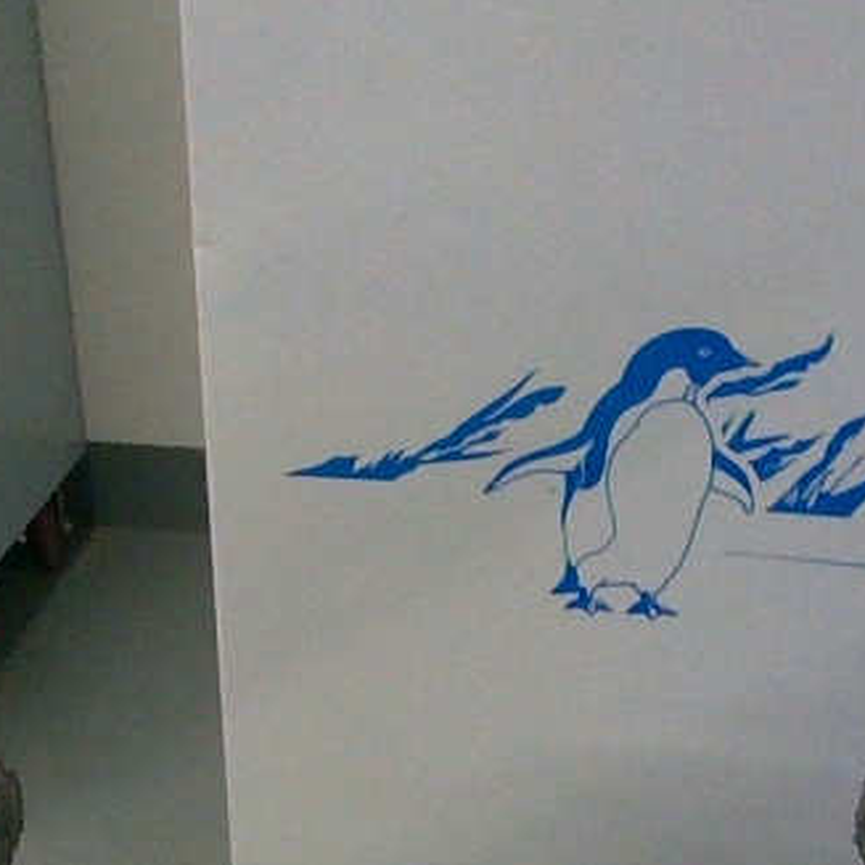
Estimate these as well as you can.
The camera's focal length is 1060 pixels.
Query: How far apart sideways are the gripper tips and the white penguin-printed chest fridge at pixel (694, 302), and in what direction?
A: left by 10.3 cm
B: right by 10.3 cm
Result: B
Query: Forward gap along the gripper's pointing direction between gripper tips and the white penguin-printed chest fridge?
A: 50.7 cm
B: 25.6 cm
Result: B
